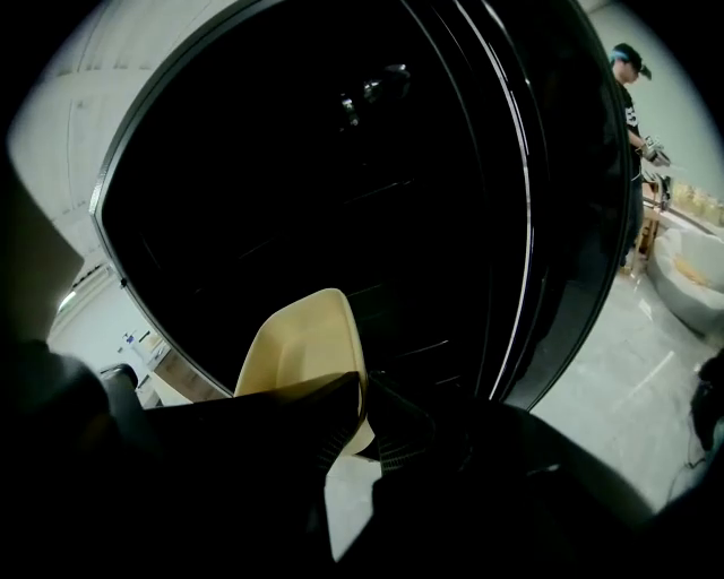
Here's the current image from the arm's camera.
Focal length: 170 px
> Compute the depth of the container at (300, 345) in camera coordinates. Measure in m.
0.189
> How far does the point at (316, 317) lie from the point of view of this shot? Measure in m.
0.195
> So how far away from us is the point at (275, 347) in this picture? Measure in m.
0.190
